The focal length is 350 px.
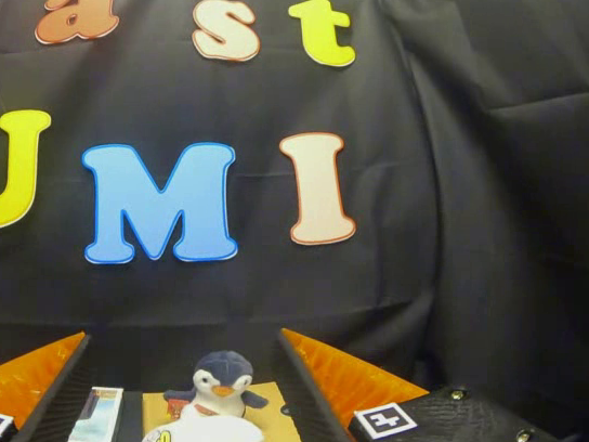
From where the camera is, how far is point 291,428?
0.599 meters

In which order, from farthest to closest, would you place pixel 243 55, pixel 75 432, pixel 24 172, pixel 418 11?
pixel 418 11 > pixel 243 55 > pixel 24 172 > pixel 75 432

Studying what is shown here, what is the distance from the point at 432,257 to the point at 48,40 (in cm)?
121.3

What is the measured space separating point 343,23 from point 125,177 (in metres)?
0.870

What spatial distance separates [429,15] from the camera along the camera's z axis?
92.3 cm

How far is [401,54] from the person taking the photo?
1.030 meters

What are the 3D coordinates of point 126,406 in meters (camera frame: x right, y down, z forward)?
(-0.288, 0.424, 0.545)

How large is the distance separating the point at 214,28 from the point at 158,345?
93.6 centimetres

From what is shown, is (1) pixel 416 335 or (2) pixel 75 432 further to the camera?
(1) pixel 416 335

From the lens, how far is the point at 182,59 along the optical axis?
766 millimetres

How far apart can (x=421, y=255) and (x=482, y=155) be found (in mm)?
337

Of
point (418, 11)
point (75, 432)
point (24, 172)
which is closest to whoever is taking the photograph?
point (75, 432)

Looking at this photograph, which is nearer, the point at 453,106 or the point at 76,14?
the point at 76,14

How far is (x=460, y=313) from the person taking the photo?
2.639 feet

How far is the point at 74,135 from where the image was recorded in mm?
662

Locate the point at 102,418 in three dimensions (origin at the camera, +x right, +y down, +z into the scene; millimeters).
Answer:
(-290, 402, 455)

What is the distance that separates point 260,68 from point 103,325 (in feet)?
2.709

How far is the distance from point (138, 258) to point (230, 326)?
28.4 centimetres

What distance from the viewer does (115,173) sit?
0.697 meters

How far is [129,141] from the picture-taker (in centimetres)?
71.2

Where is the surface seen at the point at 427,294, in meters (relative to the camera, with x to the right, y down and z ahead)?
(0.374, 0.226, 0.914)

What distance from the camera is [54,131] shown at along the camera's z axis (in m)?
0.643

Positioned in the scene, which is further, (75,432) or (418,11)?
(418,11)
